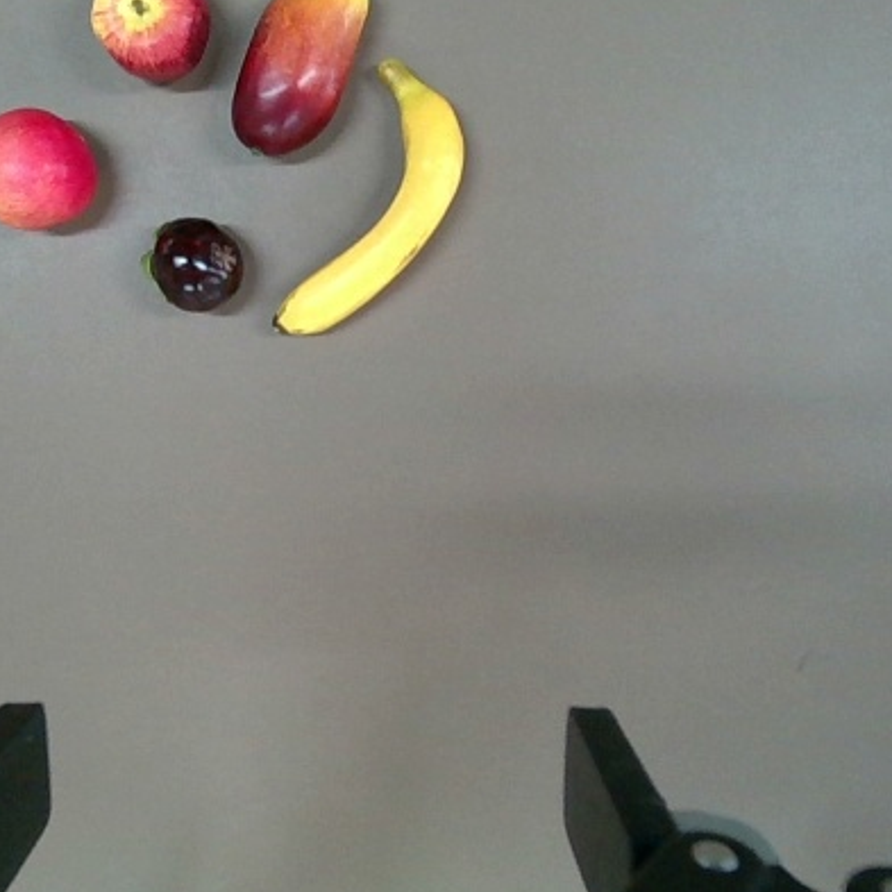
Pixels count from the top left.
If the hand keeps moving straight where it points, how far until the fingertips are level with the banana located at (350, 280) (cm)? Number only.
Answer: 41.8
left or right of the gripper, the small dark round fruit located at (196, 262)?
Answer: left
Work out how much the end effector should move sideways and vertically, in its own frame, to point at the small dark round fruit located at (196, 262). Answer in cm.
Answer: left: 9.5 / up: 12.8
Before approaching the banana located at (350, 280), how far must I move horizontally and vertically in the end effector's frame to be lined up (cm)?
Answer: right: 0.3 / up: 11.7
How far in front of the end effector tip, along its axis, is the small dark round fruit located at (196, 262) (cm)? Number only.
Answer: 40.8
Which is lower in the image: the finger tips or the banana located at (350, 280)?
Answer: the finger tips
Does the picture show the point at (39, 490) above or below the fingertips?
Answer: above
